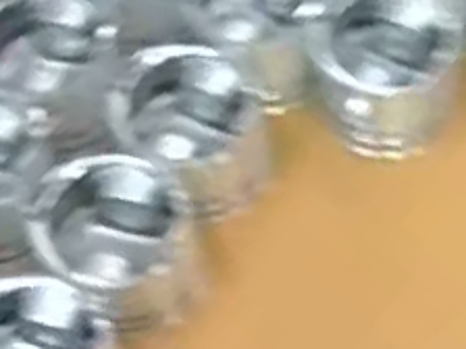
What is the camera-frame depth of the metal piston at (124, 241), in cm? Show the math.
Edge pixels: (26, 235), (197, 235)
Physical span across the view ≈ 10.8 cm
Span in pixels = 197 - 26 = 171 px
Focal length ≈ 1170 px
Depth = focal length × physical span / span in pixels = 1170 × 10.8 / 171 = 73.9 cm
